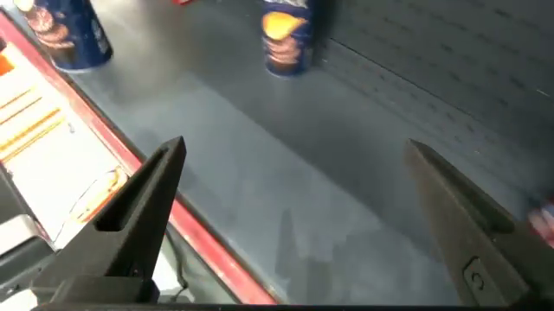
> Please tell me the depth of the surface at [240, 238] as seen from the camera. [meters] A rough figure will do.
0.32 m
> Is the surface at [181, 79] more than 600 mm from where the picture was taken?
no
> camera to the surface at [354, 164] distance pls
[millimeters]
371 mm
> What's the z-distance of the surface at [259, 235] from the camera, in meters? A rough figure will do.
0.32 m
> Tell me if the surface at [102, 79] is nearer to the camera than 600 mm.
yes
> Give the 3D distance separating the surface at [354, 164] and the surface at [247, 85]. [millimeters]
200 mm
